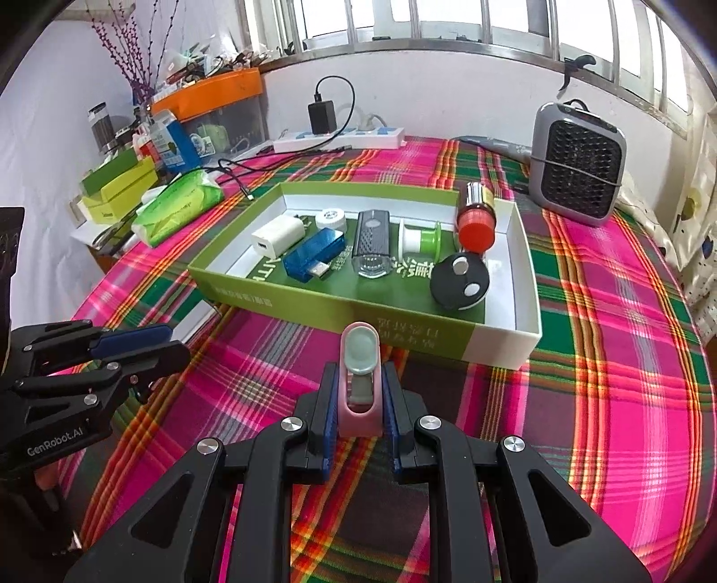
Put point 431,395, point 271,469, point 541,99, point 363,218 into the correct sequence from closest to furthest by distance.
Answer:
point 271,469 < point 431,395 < point 363,218 < point 541,99

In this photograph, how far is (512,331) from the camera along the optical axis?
11.9 centimetres

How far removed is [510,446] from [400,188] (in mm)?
223

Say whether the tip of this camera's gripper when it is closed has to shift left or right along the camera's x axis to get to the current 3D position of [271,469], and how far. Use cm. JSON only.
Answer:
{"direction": "left", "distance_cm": 2.3}

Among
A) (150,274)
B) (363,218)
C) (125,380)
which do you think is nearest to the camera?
(125,380)

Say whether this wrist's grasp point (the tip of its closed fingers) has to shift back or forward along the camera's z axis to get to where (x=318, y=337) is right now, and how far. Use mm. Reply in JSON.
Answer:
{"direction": "forward", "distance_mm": 44}

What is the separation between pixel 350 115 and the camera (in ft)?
1.646

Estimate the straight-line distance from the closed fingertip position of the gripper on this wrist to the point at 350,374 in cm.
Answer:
2.0

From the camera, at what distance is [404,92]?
43.4 centimetres

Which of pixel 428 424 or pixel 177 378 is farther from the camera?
pixel 177 378

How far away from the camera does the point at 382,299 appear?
18.7cm

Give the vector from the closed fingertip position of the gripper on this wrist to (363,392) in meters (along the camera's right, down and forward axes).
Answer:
(0.002, -0.001, -0.025)

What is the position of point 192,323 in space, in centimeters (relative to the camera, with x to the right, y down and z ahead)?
(-9.6, 1.3, 14.0)

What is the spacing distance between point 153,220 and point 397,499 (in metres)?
0.397

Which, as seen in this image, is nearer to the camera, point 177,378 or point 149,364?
point 149,364

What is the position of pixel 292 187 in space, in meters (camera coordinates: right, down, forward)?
(-0.068, -0.121, 0.270)

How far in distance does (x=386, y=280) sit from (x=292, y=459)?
0.492 feet

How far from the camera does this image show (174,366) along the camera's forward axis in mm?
124

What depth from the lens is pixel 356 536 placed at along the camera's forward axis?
9.3cm

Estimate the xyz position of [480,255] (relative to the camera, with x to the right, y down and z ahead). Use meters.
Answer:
(0.092, -0.034, 0.189)

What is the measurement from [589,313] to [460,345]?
0.412 feet

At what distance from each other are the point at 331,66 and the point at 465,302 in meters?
0.593

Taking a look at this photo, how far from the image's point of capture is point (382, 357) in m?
0.158

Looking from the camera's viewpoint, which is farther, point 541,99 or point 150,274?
point 541,99

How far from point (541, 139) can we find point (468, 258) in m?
0.190

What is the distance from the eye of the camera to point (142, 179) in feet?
1.412

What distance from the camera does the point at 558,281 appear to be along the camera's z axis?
0.183 m
